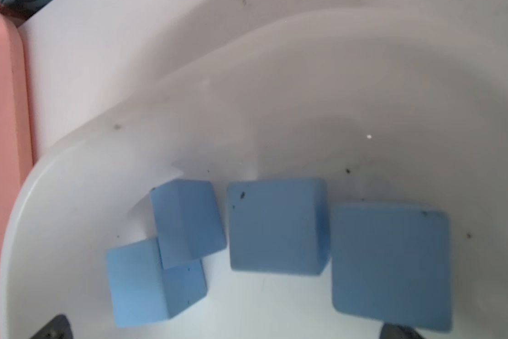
<question>Which is nearest the camera out of the narrow blue block near (x=391, y=241) and the sky-blue wooden block near (x=151, y=292)? Format: JSON</question>
<answer>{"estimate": "narrow blue block"}</answer>
<question>Any idea how wide the sky-blue wooden block near (x=151, y=292) is, in m? Format: JSON</question>
<answer>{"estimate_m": 0.040}</answer>
